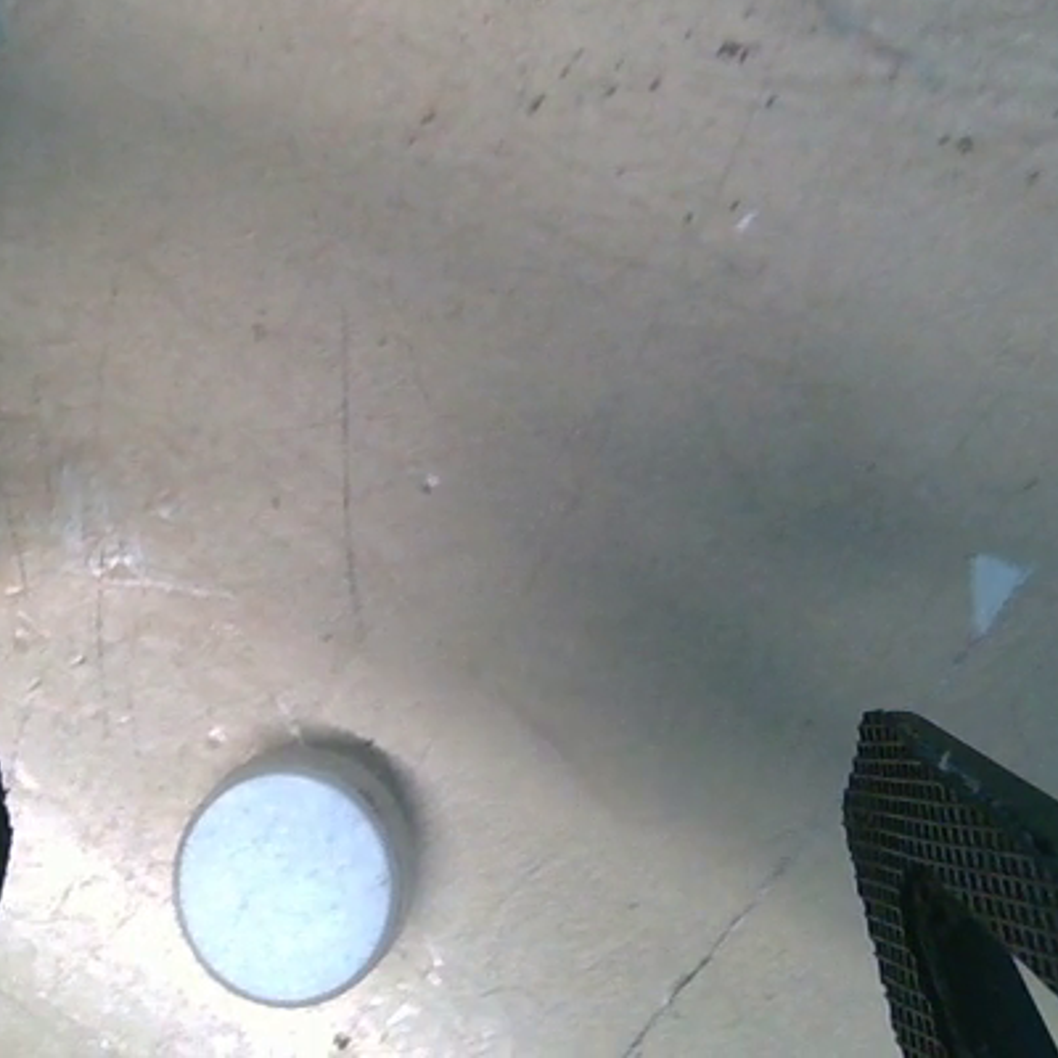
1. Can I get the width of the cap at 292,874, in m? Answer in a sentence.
Measured across, the cap at 292,874 comes to 0.042 m.
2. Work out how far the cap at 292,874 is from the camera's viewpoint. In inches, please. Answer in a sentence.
Seen from the camera, the cap at 292,874 lies at a depth of 6.9 in.
